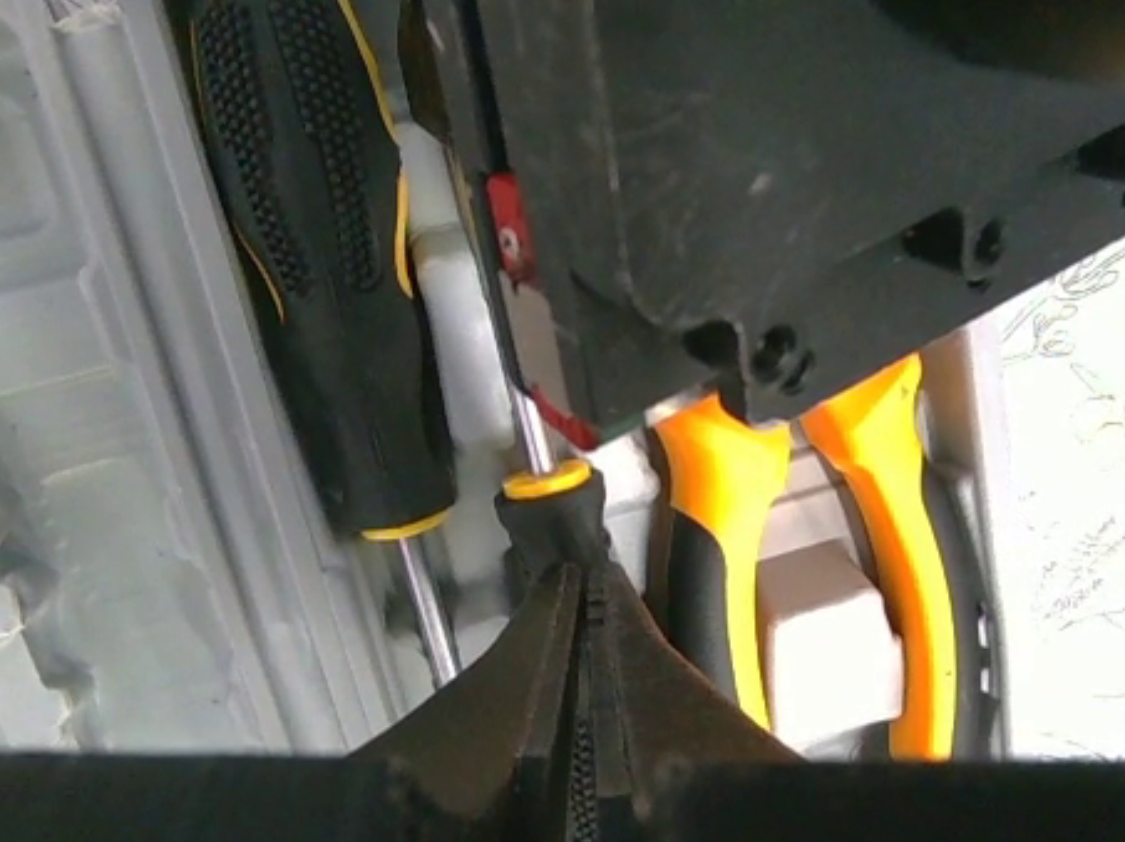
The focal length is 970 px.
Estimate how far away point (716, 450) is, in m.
0.149
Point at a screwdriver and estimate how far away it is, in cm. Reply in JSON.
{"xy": [301, 137], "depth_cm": 12.4}
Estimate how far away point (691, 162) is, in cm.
7.1
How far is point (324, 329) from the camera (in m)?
0.132
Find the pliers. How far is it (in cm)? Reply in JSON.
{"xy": [726, 463], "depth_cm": 15.0}
